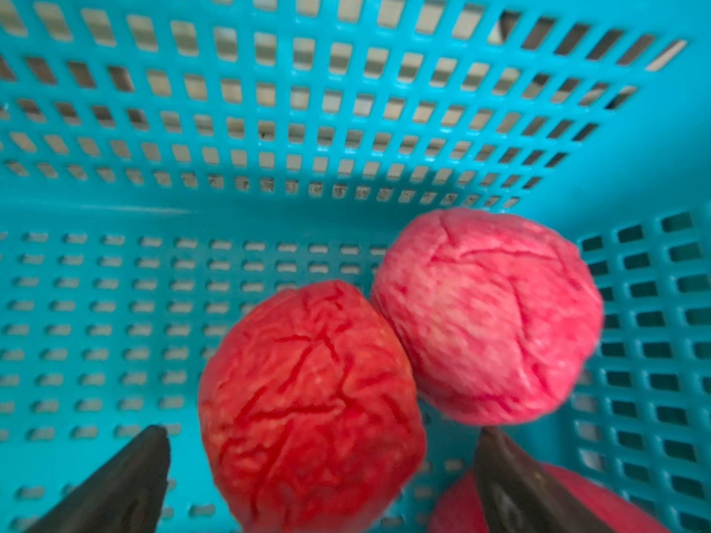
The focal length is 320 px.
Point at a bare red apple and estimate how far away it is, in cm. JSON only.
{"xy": [312, 411], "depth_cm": 7.8}
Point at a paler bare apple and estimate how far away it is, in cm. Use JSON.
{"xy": [484, 318], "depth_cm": 9.0}
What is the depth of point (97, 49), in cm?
8.7
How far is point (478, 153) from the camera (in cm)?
13.0
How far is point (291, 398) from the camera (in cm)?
7.9
